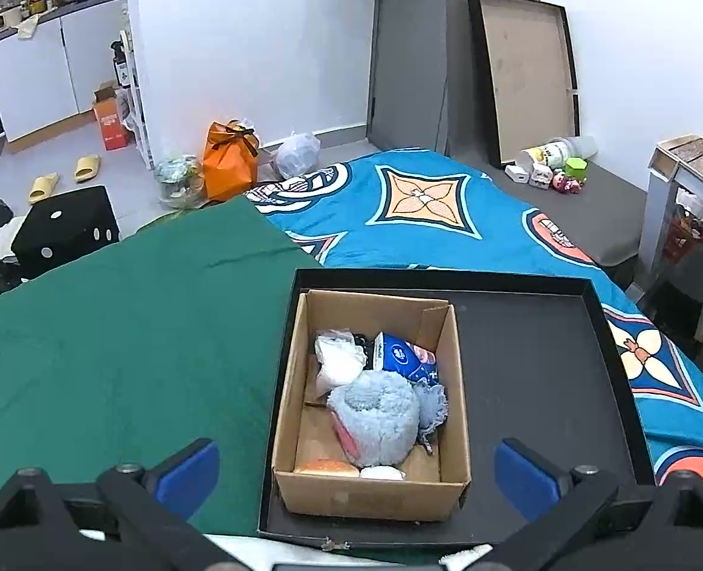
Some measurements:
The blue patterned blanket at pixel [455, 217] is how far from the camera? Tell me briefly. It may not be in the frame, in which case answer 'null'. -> Around 0.732 m.
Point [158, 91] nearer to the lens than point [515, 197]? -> no
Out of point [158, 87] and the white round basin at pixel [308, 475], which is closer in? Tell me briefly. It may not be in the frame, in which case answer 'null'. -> null
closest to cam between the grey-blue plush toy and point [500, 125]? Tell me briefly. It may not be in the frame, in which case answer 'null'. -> The grey-blue plush toy is the nearer one.
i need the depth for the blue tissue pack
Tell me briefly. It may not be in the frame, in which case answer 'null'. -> I'd say 0.453 m.
